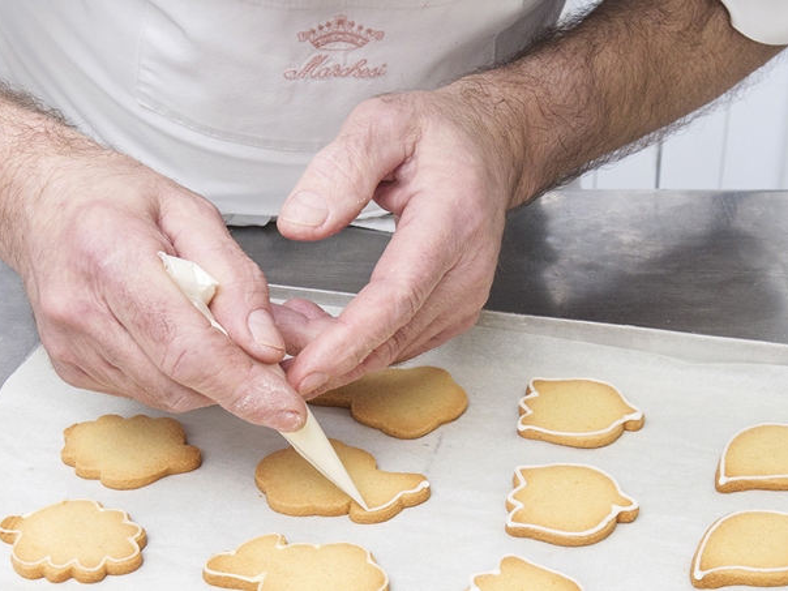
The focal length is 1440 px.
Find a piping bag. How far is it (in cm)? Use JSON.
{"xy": [311, 427], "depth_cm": 60.8}
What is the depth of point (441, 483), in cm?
63.1
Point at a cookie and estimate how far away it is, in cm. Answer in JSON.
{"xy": [325, 496], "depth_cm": 62.0}
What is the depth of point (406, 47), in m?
0.76
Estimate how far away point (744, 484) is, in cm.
61.9
